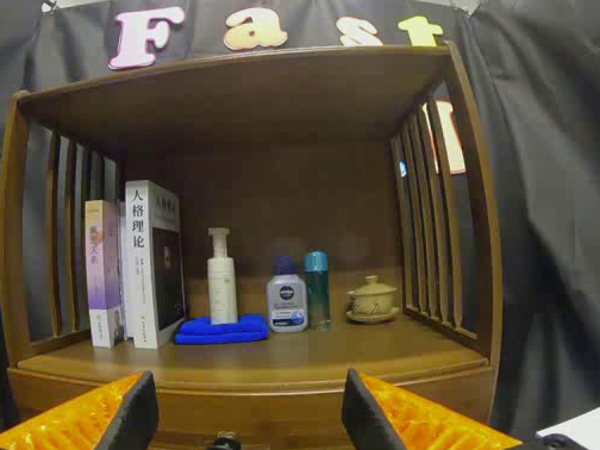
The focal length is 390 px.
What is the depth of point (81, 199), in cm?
58.4
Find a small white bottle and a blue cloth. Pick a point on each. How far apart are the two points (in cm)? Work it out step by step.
Small white bottle: pixel (222, 266), depth ≈ 62.1 cm
Blue cloth: pixel (243, 331), depth ≈ 55.0 cm
Offset in the image plane ≈ 10.9 cm
Depth offset = 62.1 - 55.0 = 7.1 cm
Straight-line distance = √(offset in the image plane² + depth offset²) = √(10.9² + 7.1²) = 13.0 cm
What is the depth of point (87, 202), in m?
0.537
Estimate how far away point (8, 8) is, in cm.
112.0
